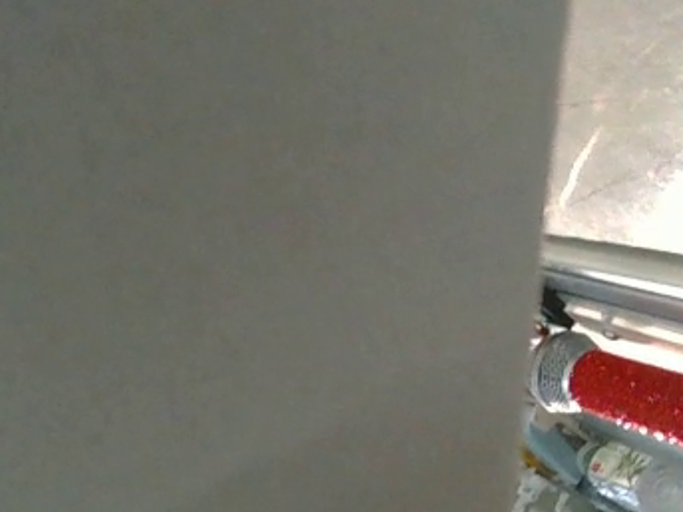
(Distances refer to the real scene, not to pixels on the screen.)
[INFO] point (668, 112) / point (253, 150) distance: 8 in
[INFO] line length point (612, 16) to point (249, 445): 7 in
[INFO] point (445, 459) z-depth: 2 in
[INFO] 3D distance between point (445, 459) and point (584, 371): 17 in
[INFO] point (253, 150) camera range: 2 in
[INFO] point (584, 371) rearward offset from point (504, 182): 16 in
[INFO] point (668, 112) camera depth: 9 in
